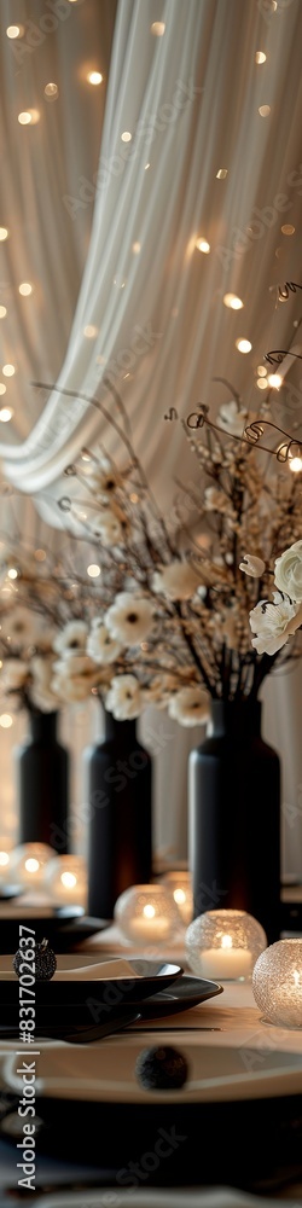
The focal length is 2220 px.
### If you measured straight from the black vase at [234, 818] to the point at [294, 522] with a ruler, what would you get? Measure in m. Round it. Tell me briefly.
0.3 m or so.

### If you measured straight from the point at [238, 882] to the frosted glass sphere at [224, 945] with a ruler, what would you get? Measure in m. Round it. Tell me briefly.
0.2 m or so.

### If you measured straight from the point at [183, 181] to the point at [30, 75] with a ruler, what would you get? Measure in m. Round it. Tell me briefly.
0.7 m or so.

